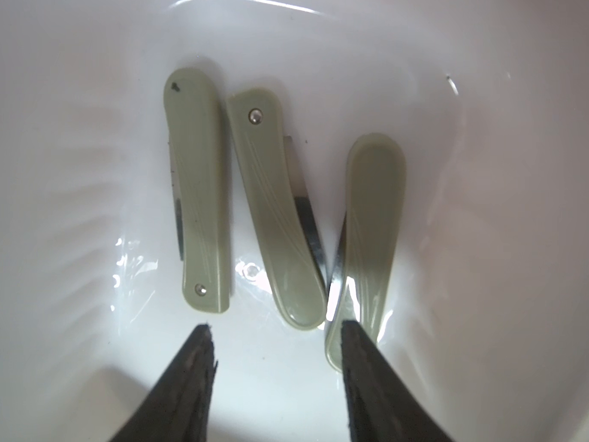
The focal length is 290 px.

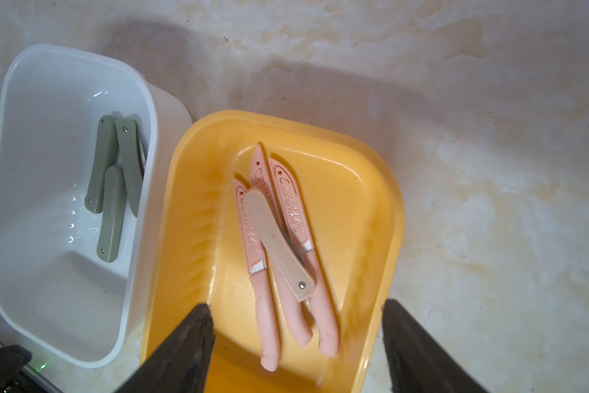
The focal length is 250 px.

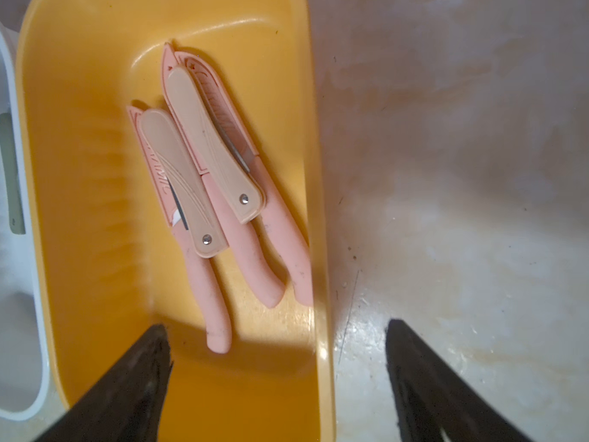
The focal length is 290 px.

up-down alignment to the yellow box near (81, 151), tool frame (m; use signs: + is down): -0.018
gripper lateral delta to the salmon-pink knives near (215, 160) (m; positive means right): -0.039
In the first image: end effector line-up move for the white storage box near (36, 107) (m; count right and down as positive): [-0.076, -0.067]
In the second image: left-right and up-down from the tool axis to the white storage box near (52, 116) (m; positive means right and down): [-0.247, -0.031]
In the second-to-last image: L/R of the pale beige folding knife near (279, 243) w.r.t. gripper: left
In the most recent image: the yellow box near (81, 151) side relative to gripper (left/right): left
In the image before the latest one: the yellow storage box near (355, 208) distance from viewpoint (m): 0.217
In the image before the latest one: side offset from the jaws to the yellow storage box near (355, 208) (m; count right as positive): 0.054
